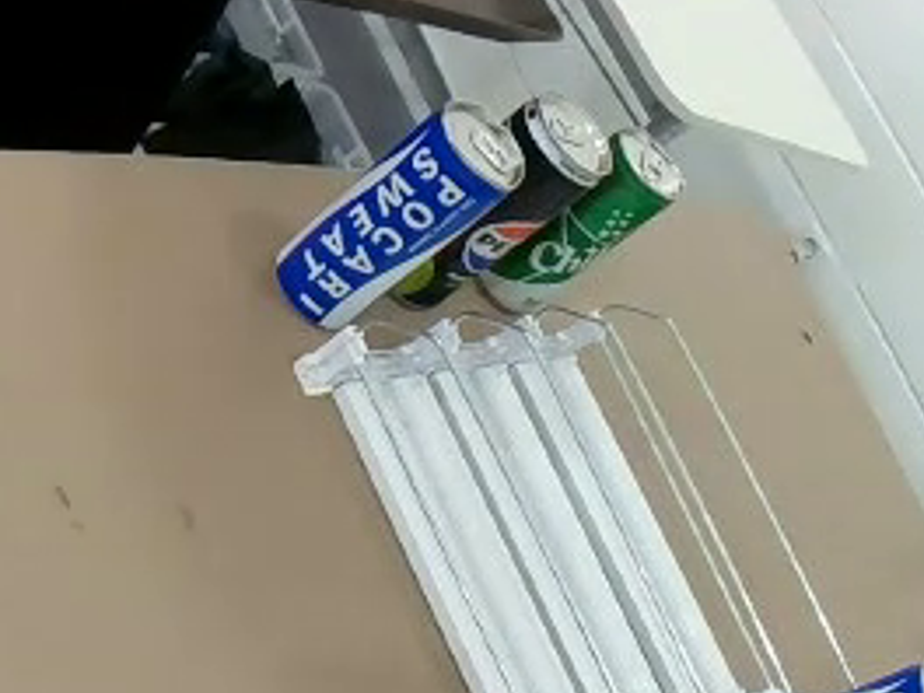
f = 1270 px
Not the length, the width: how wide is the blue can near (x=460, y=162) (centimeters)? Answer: 4.8 cm
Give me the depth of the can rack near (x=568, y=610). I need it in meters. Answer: 0.667 m
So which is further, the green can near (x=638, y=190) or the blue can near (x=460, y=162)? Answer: the green can
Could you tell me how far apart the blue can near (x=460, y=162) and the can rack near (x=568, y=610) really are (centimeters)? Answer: 24.3 cm
